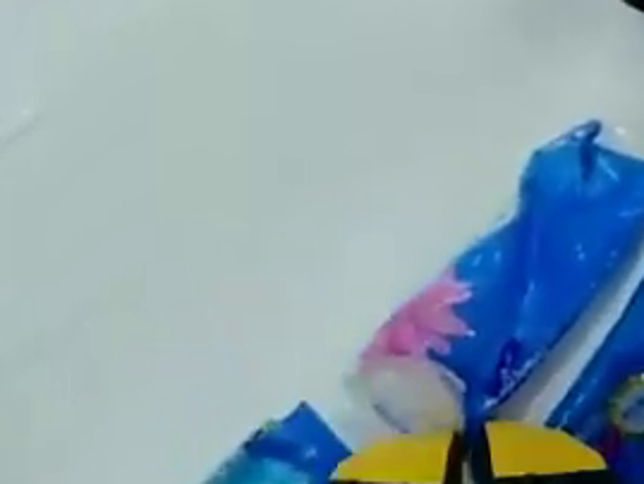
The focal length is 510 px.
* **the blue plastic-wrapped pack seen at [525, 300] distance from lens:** 11.9 cm
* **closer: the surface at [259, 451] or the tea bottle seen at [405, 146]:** tea bottle not visible
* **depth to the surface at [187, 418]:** 22.5 cm
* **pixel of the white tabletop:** [166, 61]
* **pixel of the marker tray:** marker tray not found
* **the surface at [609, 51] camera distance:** 33.2 cm
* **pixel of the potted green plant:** no potted green plant visible
